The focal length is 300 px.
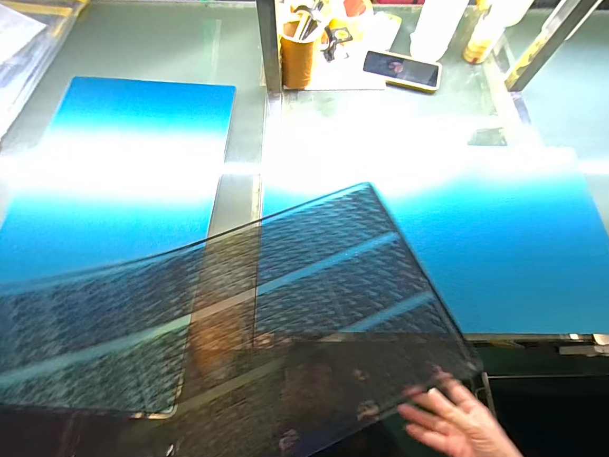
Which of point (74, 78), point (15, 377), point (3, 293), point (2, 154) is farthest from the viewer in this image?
point (74, 78)

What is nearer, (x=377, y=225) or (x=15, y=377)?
(x=15, y=377)

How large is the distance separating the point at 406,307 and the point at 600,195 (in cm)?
88.0

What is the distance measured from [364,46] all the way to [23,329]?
30.16 inches

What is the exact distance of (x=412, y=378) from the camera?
1.389ft

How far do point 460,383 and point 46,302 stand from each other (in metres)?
0.564

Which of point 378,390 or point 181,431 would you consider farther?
point 378,390

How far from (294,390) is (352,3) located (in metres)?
0.761

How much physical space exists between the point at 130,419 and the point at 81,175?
16.37 inches

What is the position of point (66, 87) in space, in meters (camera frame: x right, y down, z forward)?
(-0.486, -0.289, 0.607)

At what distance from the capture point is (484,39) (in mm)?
637

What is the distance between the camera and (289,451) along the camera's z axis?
1.267 feet

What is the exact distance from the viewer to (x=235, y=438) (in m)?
0.387

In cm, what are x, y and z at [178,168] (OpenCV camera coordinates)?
(-23.1, -11.1, 54.4)

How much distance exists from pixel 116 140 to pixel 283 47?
362 mm

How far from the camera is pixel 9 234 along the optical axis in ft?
1.568

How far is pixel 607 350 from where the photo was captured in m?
0.503

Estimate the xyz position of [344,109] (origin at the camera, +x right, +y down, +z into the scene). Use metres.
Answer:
(0.083, -0.249, 0.622)

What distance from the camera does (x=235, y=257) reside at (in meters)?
0.476

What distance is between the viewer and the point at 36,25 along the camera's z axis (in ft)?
2.198

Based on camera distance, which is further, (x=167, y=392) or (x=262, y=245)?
(x=262, y=245)

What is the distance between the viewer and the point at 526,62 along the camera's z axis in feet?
1.948

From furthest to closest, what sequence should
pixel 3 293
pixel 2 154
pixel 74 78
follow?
pixel 74 78, pixel 2 154, pixel 3 293
